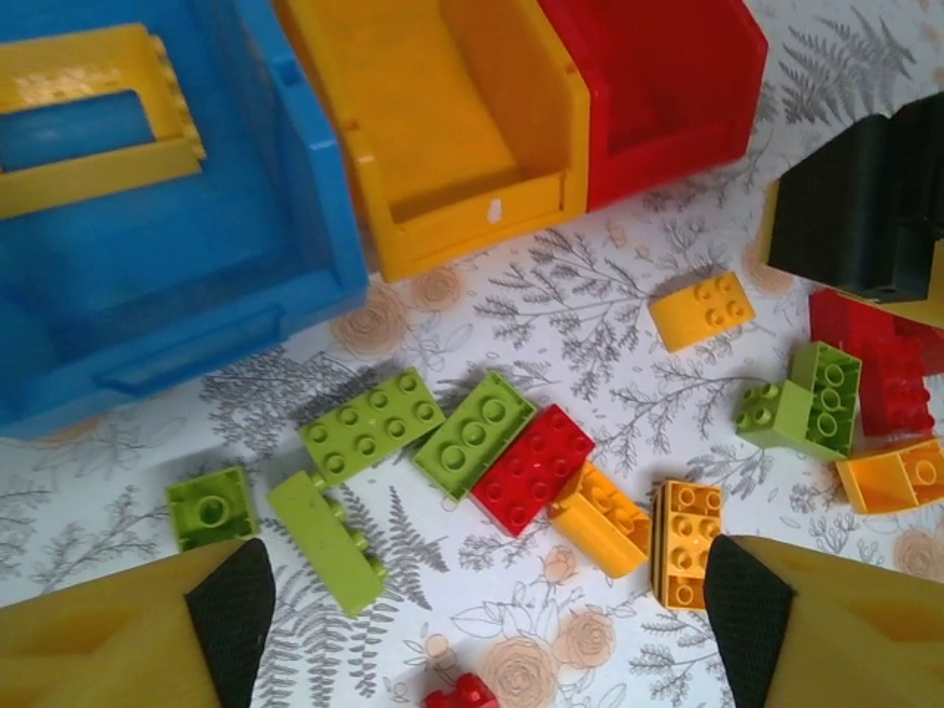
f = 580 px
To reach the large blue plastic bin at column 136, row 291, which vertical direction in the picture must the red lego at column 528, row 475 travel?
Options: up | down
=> up
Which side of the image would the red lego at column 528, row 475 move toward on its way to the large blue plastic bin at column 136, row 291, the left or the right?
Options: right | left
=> left
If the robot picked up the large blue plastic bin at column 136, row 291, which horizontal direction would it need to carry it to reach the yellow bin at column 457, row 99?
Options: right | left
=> right
